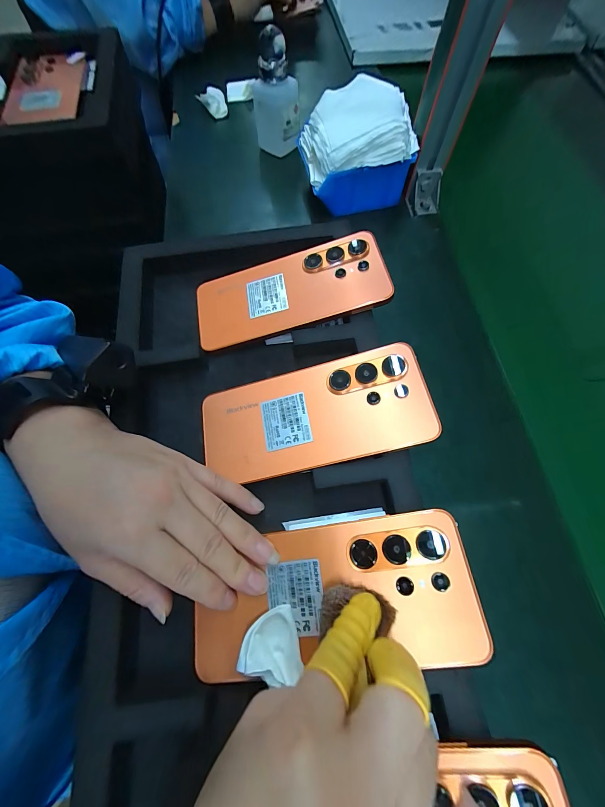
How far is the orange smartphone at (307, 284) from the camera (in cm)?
27.2
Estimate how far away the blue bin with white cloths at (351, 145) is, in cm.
40.0
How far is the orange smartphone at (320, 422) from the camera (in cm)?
22.8
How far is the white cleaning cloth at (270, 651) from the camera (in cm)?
17.4
